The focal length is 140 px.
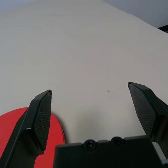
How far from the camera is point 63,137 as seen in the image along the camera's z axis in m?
0.186

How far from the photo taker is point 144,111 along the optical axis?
3.82 inches

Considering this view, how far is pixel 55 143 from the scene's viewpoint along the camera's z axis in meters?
0.184

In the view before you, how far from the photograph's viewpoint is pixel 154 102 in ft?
0.294

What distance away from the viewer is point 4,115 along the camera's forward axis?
224 mm

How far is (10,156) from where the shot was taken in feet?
0.223

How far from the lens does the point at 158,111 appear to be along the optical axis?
82 millimetres

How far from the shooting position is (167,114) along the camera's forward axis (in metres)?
0.080
